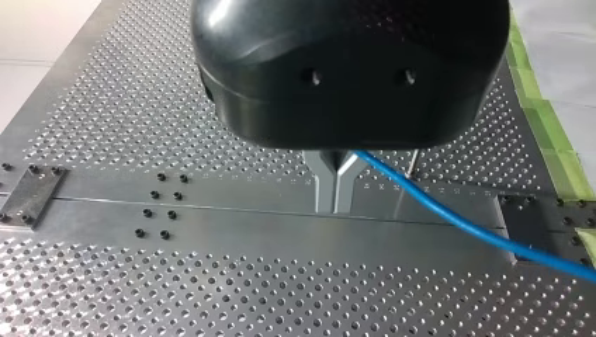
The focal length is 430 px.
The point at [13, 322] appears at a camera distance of 17 inches.
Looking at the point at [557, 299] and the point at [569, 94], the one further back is the point at [569, 94].
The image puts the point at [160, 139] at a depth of 25 inches.
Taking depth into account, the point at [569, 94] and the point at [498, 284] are 16 inches apart.
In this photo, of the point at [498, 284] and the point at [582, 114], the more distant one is the point at [582, 114].
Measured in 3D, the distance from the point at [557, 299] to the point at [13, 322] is 23 inches.
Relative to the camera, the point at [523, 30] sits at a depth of 33 inches.
